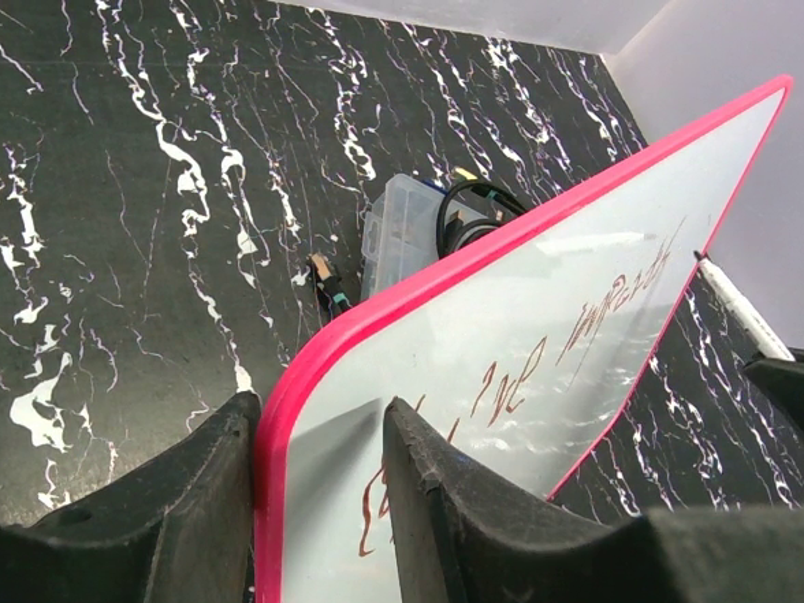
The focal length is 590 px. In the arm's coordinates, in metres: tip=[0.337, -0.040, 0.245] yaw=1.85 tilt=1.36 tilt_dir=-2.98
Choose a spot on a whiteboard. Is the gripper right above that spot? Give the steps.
Whiteboard: at (579, 274)
Going straight down, the gripper lands at: (318, 404)
Offset right in the picture ≈ 0.111 m
Offset up in the picture ≈ 0.070 m
Picture right, in the arm's axes = (cos(yaw), sin(yaw)) = (cos(1.85), sin(1.85)) = (-0.276, 0.961)
Picture up, in the arm's axes = (-sin(yaw), cos(yaw)) = (-0.961, -0.276)
Move = offset right · picture right + offset up · picture up = 0.111 · (-0.276, 0.961) + 0.070 · (-0.961, -0.276) = (-0.098, 0.087) m
New position = tip + move = (0.337, -0.040) + (-0.098, 0.087) = (0.239, 0.047) m
Length of the move = √((-0.098)² + 0.087²) = 0.131 m
Lined up (within 0.02 m)? 0.131 ≥ 0.02, so no
